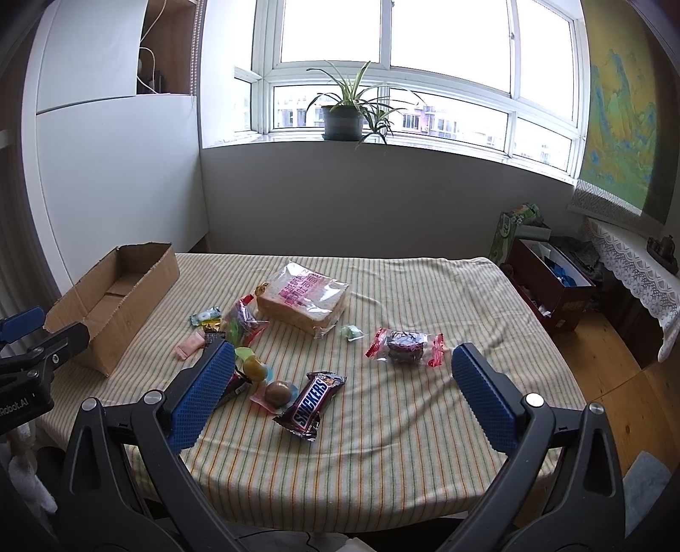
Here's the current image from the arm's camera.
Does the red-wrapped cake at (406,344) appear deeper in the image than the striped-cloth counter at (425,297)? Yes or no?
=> no
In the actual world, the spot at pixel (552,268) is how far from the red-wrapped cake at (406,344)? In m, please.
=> About 0.74m apart.
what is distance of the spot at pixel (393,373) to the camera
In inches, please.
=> That's 11in.
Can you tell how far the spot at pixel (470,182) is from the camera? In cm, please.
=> Estimated at 78cm.
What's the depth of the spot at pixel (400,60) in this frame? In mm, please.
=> The depth is 1152mm.
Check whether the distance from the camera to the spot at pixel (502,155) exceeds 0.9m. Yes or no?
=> yes
